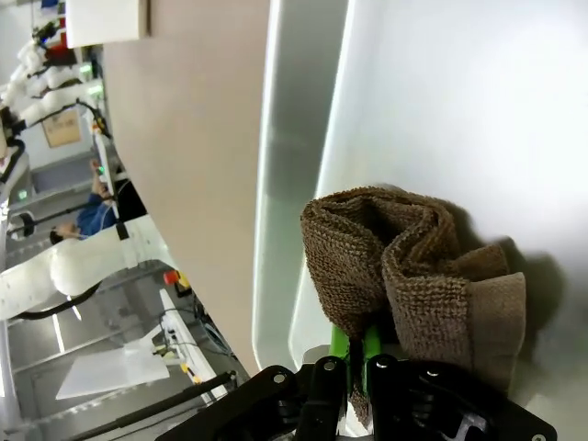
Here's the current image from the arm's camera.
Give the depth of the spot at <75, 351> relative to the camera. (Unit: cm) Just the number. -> 281.9
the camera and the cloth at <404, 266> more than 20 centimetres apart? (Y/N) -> N
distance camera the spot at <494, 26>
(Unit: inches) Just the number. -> 2.7
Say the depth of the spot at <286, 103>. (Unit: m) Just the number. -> 0.136
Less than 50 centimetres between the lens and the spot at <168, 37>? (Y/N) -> Y
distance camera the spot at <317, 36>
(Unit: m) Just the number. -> 0.118
